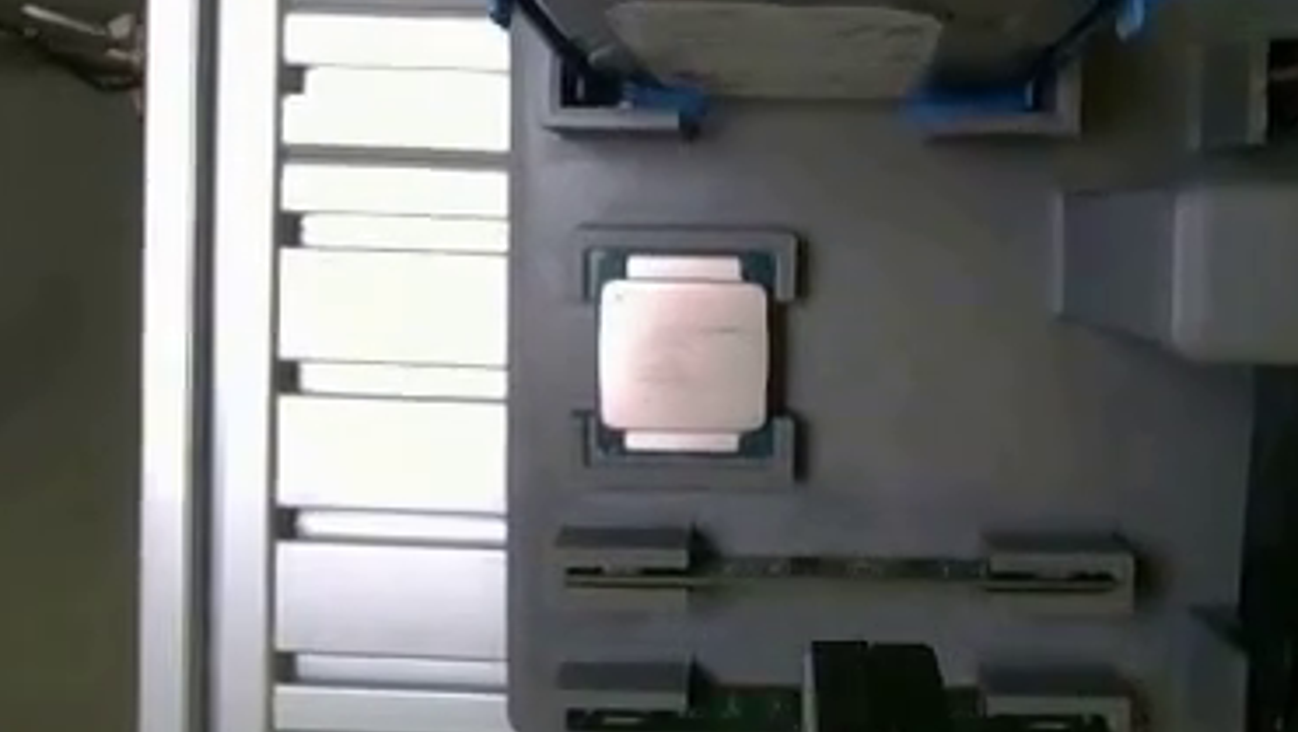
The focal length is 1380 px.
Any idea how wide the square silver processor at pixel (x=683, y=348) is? Something like 1.7 inches.
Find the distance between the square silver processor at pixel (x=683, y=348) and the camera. 13.6 inches.
